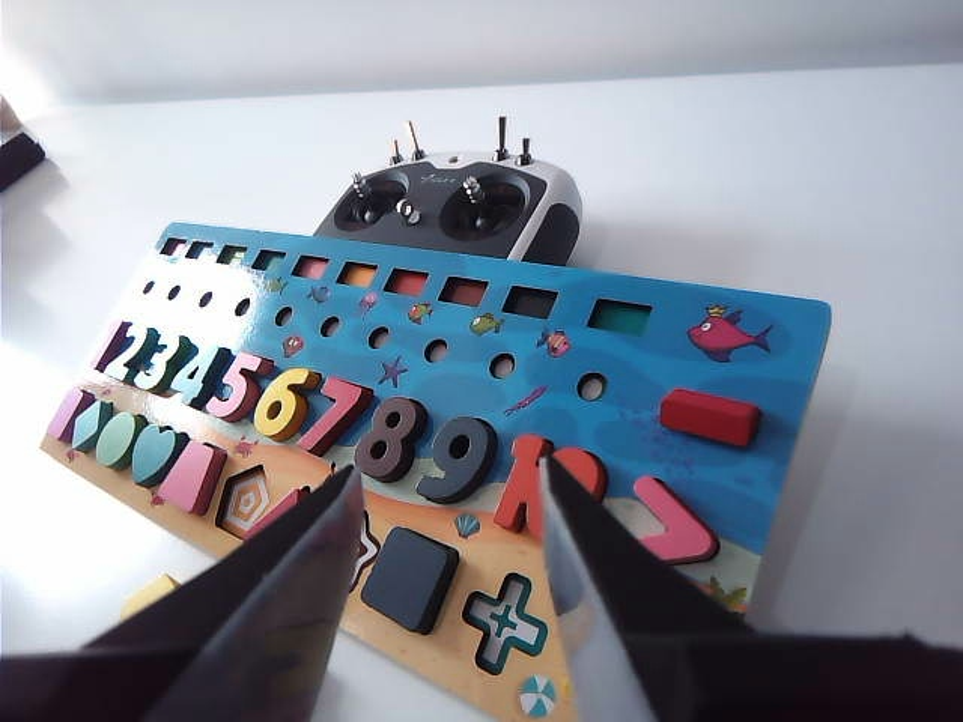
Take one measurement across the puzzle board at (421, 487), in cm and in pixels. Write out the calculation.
Physical size: about 19.0 cm
Edge pixels: (398, 660), (453, 253)
Size in pixels = sqrt((453 - 398)^2 + (660 - 253)^2) = 411 px
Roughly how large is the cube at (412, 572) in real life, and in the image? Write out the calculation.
Physical size: about 3.5 cm
Edge pixels: (392, 620), (428, 538)
Size in pixels = sqrt((428 - 392)^2 + (620 - 538)^2) = 90 px
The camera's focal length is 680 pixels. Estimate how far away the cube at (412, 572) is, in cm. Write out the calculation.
Distance from the camera = focal length * physical size / size in pixels = 680 * 3.5 / 90 = 26.4 cm
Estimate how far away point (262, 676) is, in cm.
9.4
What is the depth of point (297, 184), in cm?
58.1
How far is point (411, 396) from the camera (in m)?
0.323
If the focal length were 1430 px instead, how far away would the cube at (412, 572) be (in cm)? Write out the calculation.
Distance from the camera = focal length * physical size / size in pixels = 1430 * 3.5 / 90 = 55.6 cm
